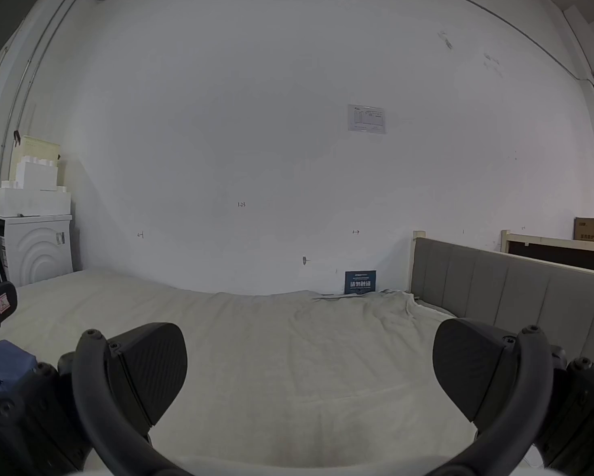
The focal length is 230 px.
Depth of pixel (234, 286) from the viewer? No need to be exact. Answer: The camera is 48 in from pixel (234, 286).
How far does pixel (140, 122) lie from the point of view of this shot? No need to be exact. Answer: Looks like 43 in.
From where this photo was taken, how far away is pixel (195, 28)? No need to be exact. Answer: That's 40 in.
Quick one: depth of pixel (349, 245)? No need to be exact. Answer: That's 48 in.
